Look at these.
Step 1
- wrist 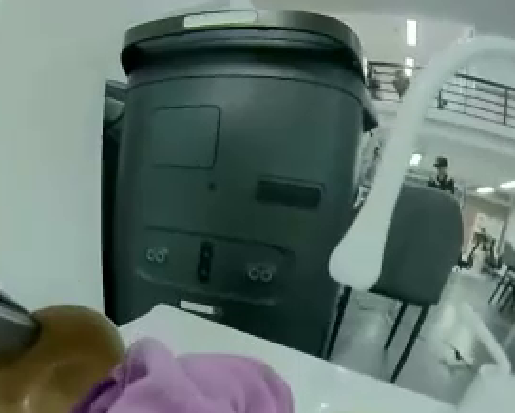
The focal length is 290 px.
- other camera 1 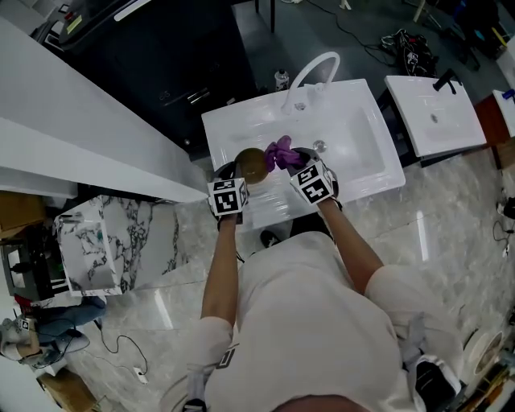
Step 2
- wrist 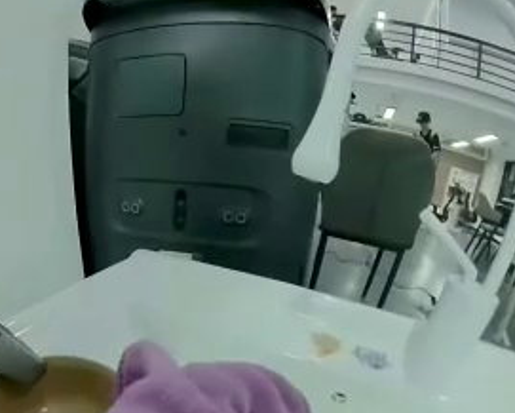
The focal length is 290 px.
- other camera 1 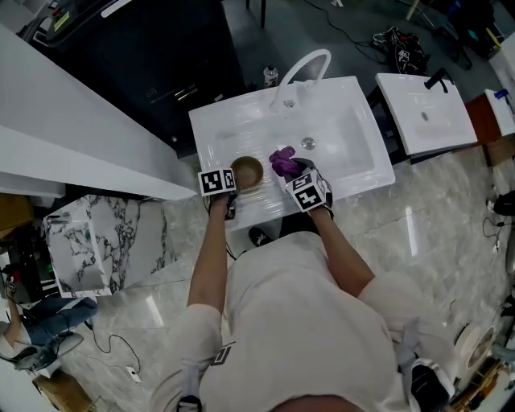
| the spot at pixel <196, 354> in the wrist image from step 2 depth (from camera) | 0.262 m |
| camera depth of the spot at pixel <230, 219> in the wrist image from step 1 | 0.556 m |
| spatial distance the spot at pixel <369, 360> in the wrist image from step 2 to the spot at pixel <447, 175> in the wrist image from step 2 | 5.222 m |
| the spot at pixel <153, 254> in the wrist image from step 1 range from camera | 0.587 m |
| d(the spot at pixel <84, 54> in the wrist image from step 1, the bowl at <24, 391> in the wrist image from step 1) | 0.602 m |
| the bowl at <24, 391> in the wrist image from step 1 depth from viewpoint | 0.123 m |
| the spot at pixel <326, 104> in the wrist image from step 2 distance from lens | 0.186 m |
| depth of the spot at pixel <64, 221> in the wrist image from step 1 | 0.486 m |
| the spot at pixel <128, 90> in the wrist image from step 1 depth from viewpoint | 0.630 m |
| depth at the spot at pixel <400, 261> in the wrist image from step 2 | 1.165 m |
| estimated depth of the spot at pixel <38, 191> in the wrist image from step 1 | 0.438 m |
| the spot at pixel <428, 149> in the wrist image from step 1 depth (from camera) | 4.498 m |
